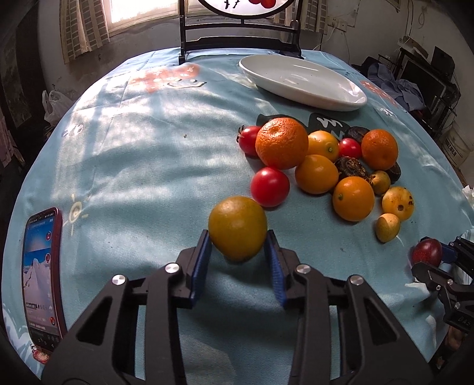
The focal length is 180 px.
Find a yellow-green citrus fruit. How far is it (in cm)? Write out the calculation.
Position in the image: (237, 227)
Edges: (219, 202), (257, 252)
Apparent span = √((257 - 219)² + (252 - 202)²) = 63 px
Real span ≈ 3.9 cm
Depth = focal length × real span / apparent span = 180 × 3.9 / 63 = 11.1 cm
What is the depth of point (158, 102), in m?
0.24
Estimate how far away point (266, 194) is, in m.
0.13
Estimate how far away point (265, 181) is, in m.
0.13
